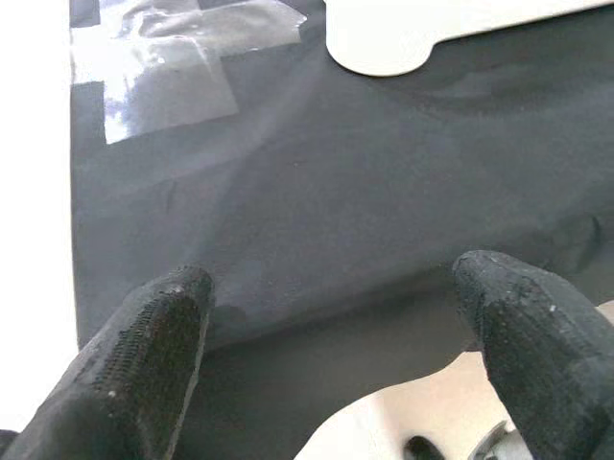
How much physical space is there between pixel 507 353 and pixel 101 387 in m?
0.07

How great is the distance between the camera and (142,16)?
21.7cm

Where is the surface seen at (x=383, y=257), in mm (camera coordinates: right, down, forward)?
(27, 9, 141)

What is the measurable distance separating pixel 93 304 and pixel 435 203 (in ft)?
0.42

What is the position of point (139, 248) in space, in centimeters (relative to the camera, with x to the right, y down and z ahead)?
(-5.8, 0.6, 13.1)

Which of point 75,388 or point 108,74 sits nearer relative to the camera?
point 75,388

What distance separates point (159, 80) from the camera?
0.19 meters

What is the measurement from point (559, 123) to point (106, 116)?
210mm

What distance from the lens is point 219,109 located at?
0.18 metres

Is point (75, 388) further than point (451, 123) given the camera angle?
No

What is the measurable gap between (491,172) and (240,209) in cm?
10.6

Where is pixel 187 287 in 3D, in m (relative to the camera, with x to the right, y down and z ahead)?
(-0.026, 0.012, 0.084)

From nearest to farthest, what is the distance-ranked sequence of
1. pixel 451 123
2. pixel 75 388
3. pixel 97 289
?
1. pixel 75 388
2. pixel 97 289
3. pixel 451 123

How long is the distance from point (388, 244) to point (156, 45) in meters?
0.16

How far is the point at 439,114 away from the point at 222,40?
0.396 ft

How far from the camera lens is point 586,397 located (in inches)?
2.26

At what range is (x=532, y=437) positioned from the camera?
0.228ft

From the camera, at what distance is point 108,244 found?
0.439ft

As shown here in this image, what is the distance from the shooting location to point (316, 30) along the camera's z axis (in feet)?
0.69

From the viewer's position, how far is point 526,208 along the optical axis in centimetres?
15.5

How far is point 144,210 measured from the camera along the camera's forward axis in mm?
142

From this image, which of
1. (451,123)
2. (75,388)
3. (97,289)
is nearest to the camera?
(75,388)

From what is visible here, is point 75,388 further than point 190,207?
No
